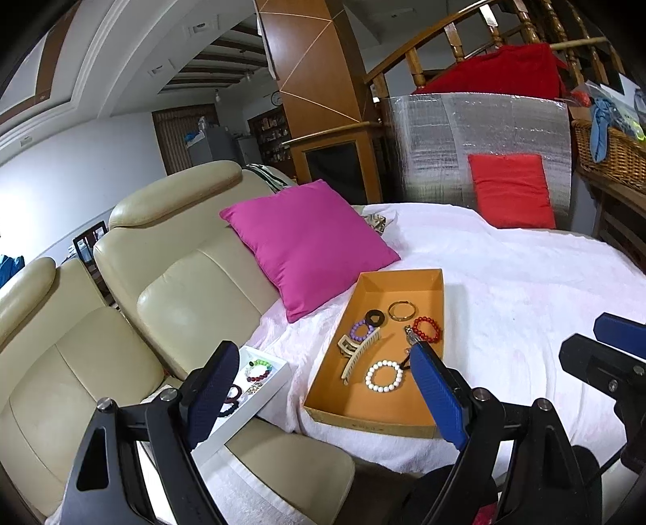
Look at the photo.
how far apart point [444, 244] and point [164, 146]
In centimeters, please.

460.6 cm

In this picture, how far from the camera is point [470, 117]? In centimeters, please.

83.5 cm

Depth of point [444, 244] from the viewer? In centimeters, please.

75.4 cm

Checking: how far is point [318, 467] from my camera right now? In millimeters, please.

313 mm

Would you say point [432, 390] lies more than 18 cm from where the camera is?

no

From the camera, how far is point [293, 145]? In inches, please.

43.5 in

